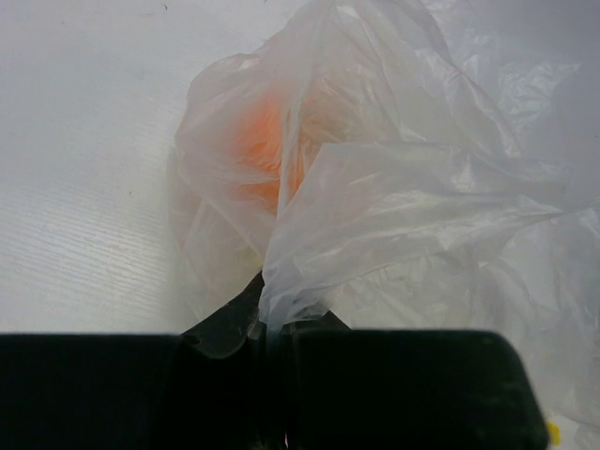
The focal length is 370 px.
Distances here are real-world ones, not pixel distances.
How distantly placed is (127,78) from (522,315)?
0.380m

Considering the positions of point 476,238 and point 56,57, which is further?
point 476,238

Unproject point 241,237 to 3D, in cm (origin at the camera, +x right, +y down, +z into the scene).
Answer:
(-3.7, 0.5, 24.6)

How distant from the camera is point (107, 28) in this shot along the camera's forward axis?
0.263 m

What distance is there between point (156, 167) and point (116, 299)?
3.59 inches

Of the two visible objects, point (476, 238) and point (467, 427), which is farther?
point (476, 238)

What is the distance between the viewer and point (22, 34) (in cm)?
23.9

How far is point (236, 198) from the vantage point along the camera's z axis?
251 millimetres

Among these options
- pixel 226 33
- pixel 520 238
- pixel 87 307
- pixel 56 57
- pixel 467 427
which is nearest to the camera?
pixel 467 427

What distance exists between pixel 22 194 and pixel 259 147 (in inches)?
5.91

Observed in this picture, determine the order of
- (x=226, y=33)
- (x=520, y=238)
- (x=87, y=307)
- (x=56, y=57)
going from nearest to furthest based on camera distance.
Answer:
(x=87, y=307) < (x=56, y=57) < (x=226, y=33) < (x=520, y=238)

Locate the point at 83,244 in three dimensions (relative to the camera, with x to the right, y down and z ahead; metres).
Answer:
(-0.129, 0.008, 0.221)

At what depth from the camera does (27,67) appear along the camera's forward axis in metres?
0.235

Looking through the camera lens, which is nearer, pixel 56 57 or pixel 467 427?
pixel 467 427

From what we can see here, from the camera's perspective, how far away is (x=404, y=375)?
0.116 ft

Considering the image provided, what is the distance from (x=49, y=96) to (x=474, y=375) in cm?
28.7

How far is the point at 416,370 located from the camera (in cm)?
3.6

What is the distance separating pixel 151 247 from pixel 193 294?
0.135 ft

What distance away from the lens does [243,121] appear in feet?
0.887

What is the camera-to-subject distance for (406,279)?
0.287 meters

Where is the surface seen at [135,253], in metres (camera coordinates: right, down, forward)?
(-0.102, 0.014, 0.231)

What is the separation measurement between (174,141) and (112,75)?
0.063 m

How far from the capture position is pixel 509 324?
0.319 meters
